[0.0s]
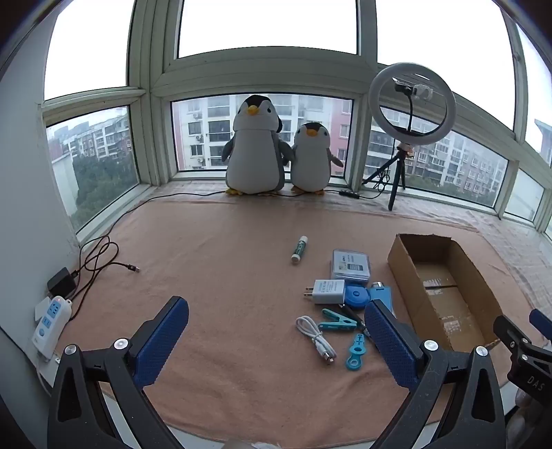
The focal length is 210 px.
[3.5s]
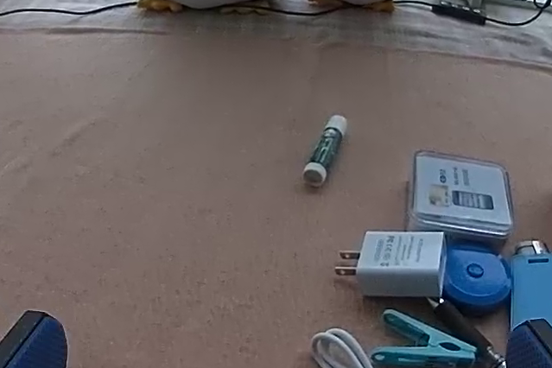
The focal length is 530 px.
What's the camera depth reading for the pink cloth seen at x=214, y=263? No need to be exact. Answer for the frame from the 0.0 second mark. About 38cm.
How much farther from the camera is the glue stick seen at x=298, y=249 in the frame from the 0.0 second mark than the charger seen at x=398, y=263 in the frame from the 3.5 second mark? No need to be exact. 12cm.
